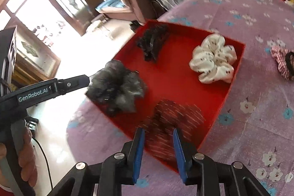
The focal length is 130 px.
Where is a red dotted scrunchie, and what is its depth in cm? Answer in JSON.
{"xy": [173, 119], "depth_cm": 16.0}
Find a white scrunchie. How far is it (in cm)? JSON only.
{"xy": [214, 59], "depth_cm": 19.3}
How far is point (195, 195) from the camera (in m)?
0.14
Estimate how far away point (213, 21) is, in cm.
27.3
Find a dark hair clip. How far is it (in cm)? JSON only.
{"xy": [152, 42], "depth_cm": 23.7}
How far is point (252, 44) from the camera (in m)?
0.21
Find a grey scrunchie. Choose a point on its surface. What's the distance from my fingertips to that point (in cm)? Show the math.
Where the fingertips would meet: at (159, 133), depth ≈ 12.9 cm
Grey scrunchie: at (116, 89), depth ≈ 21.1 cm
Ahead = object depth - fingertip depth = 21.1 - 12.9 = 8.2 cm
Right of the fingertips ≈ -7.2 cm
Down from the fingertips ≈ -5.0 cm
Straight-line distance = √(ahead² + right² + down²) = √(8.2² + (-7.2)² + (-5.0)²) = 12.0 cm
